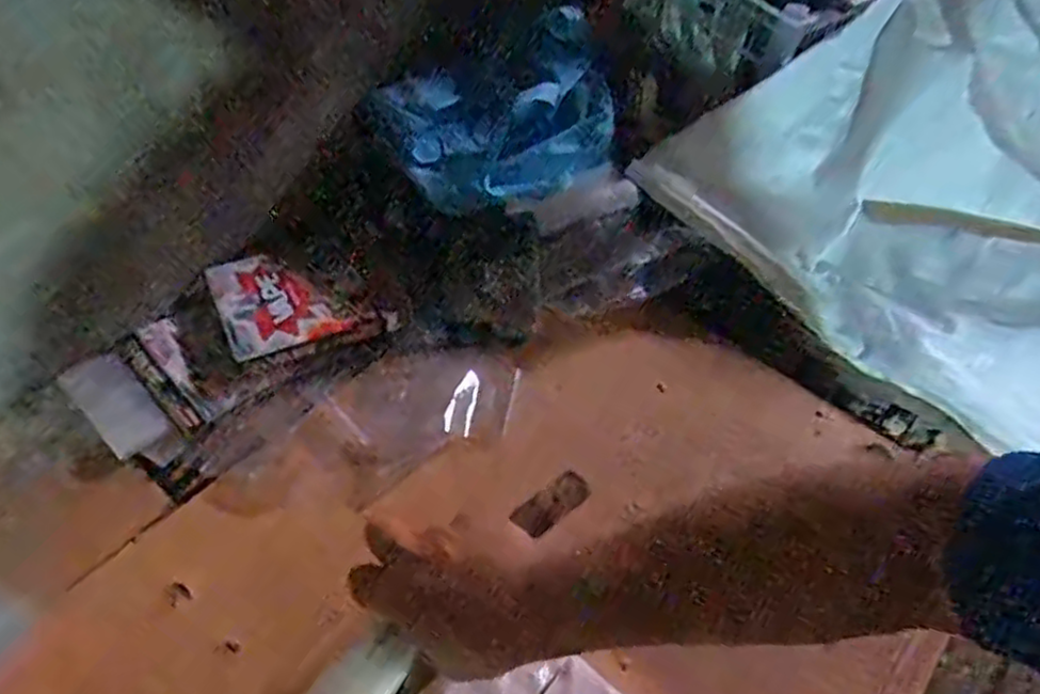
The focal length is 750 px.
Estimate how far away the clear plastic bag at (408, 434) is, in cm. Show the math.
Opposite edges: (336, 455), (511, 359)
Physical span ≈ 17.8 cm
Span in the image = √((511 - 336)² + (455 - 359)²) = 200 px
Depth = focal length × physical span / span in the image = 750 × 17.8 / 200 = 66.8 cm
